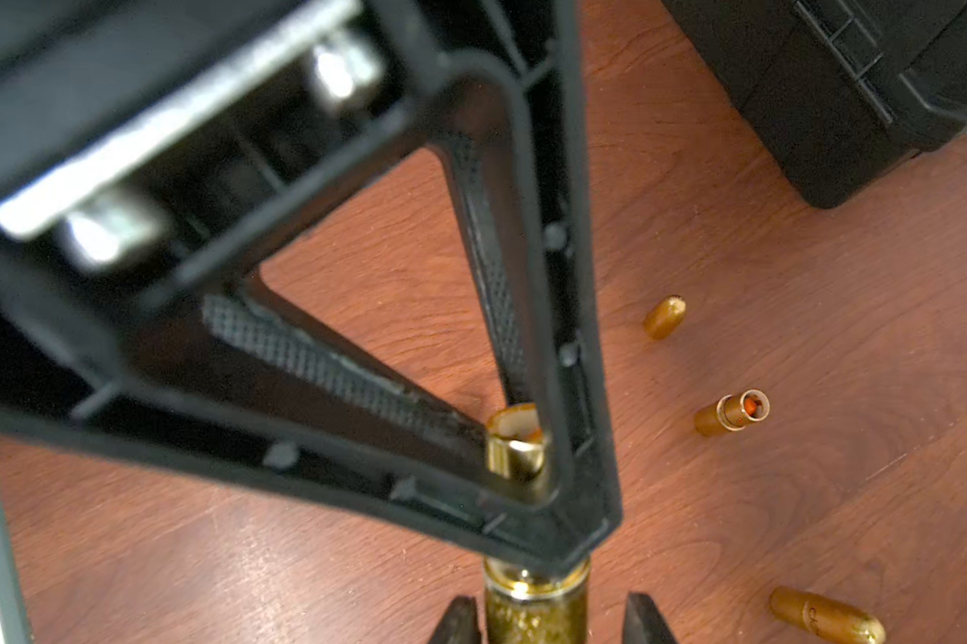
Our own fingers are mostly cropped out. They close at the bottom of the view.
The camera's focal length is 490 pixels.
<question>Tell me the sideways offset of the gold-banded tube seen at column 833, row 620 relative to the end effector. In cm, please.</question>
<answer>right: 13.6</answer>
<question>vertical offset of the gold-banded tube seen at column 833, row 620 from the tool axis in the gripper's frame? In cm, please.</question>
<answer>down: 13.1</answer>
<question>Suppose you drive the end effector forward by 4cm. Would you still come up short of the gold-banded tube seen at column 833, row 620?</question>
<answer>yes</answer>
